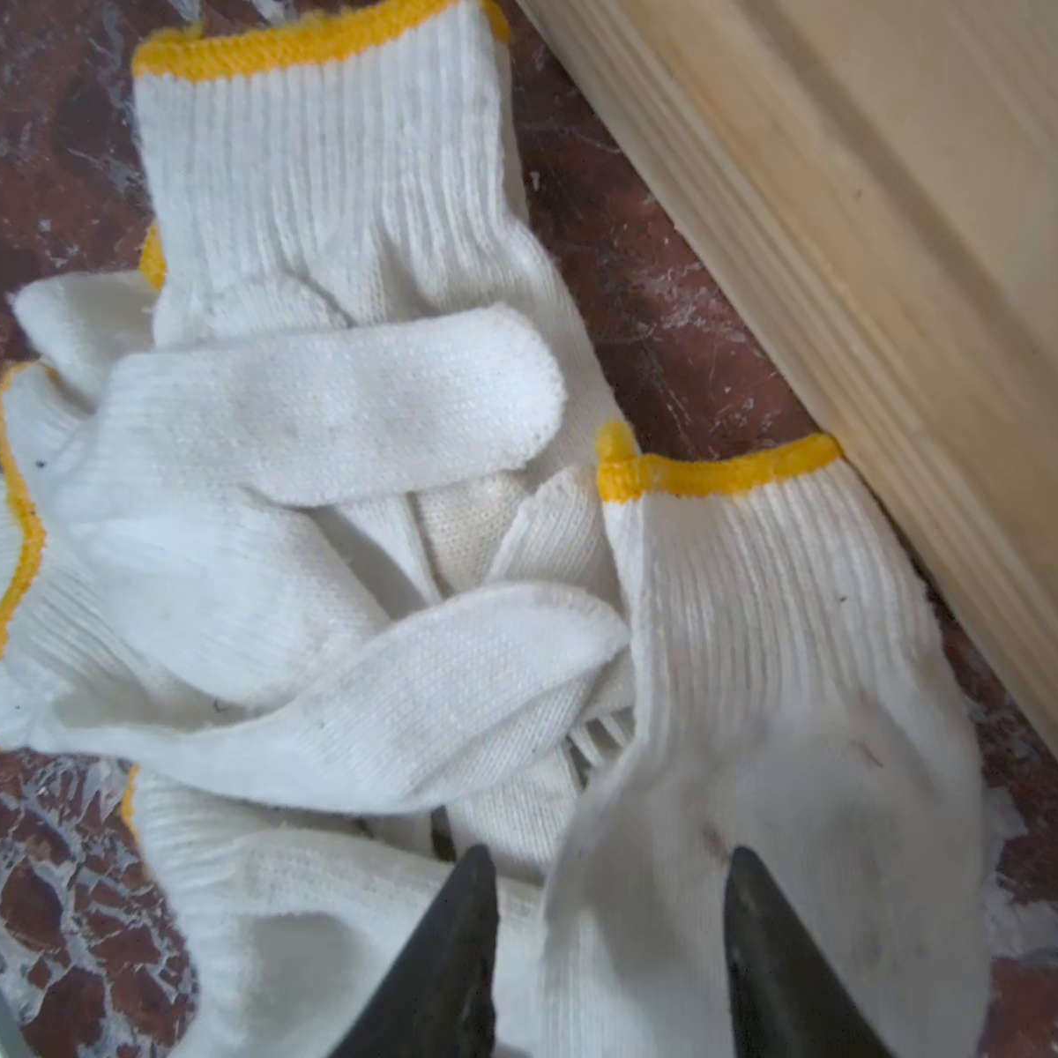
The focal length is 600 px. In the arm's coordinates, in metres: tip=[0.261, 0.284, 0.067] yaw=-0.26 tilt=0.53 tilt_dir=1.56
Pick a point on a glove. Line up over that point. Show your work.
Glove: at (802, 751)
Going straight down, the gripper lands at: (618, 836)
Error right in the picture ≈ 0.035 m
Error up in the picture ≈ 0.011 m
Picture right, in the arm's axes = (cos(yaw), sin(yaw)) = (cos(-0.26), sin(-0.26)) = (0.966, -0.257)
Picture up, in the arm's axes = (-sin(yaw), cos(yaw)) = (0.257, 0.966)
Move = error right × picture right + error up × picture up = 0.035 × (0.966, -0.257) + 0.011 × (0.257, 0.966) = (0.037, 0.002) m
Target = tip + move = (0.261, 0.284) + (0.037, 0.002) = (0.298, 0.286) m
Length of the move = √(0.037² + 0.002²) = 0.037 m
Lined up before moving (within 0.02 m)? 0.037 ≥ 0.02, so no
